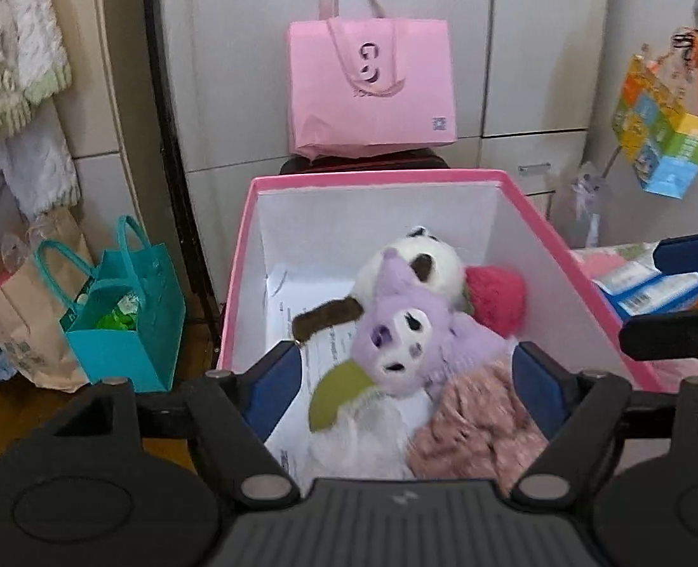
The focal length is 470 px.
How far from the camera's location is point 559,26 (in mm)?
938

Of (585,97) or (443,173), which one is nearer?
(443,173)

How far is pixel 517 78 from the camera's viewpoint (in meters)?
1.009

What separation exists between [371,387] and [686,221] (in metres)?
0.925

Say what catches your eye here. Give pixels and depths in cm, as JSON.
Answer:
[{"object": "red plush", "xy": [494, 292], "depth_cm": 34.3}, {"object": "purple plush", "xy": [402, 336], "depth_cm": 30.4}, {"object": "pink tote bag", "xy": [370, 96], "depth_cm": 84.1}, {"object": "pink box", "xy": [549, 254], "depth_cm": 29.8}]

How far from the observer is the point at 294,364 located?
143mm

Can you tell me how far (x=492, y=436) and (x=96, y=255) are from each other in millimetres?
1181

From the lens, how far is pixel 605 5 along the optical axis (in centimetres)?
91.6

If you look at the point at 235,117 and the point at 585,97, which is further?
the point at 585,97

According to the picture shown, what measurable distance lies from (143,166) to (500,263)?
3.400ft

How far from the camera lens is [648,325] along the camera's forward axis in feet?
0.481

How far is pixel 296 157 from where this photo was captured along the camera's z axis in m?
1.016

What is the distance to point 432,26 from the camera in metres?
0.818

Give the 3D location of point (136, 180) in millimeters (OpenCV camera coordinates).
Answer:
(-547, -249, 1102)

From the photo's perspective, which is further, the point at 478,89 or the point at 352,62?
the point at 478,89

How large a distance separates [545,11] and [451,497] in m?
1.162

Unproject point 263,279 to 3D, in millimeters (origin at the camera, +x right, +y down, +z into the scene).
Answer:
(-71, -3, 387)

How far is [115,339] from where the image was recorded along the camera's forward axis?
2.649ft
